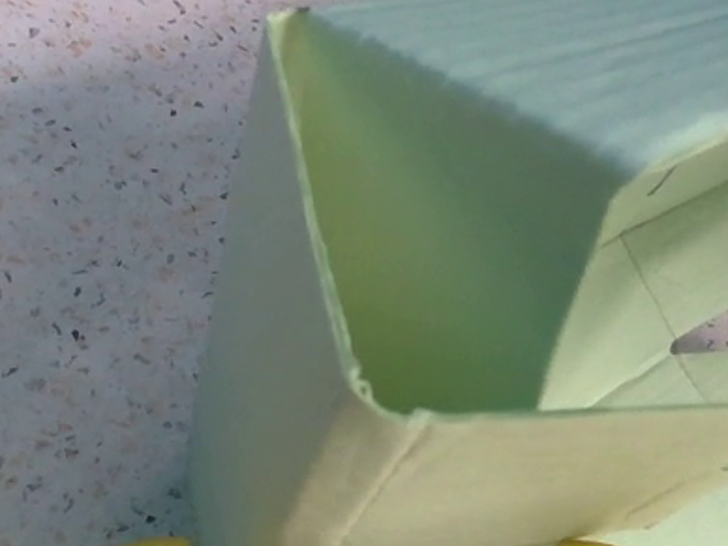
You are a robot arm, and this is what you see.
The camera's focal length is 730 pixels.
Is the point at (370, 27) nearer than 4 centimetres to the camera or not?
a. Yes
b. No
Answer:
b. No
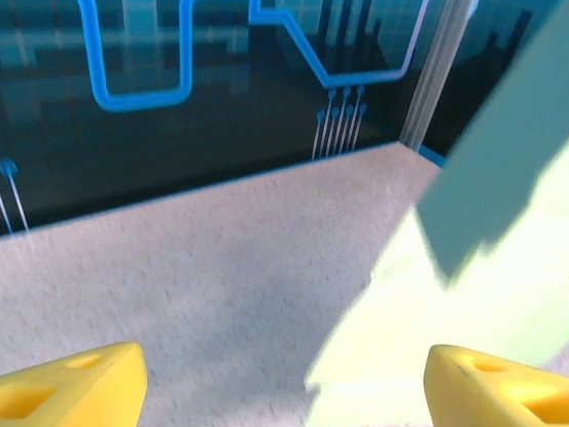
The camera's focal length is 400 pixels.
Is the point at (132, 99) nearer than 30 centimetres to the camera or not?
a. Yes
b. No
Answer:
b. No
